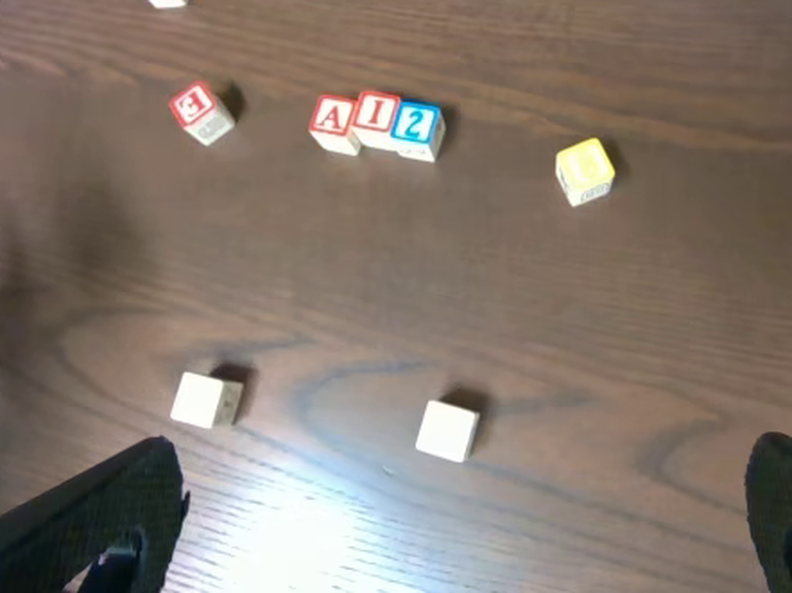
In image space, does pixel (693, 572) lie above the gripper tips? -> No.
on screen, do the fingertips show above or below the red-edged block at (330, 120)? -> The fingertips appear below the red-edged block at (330, 120) in the picture.
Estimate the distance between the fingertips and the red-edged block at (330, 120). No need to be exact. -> Close to 36cm.
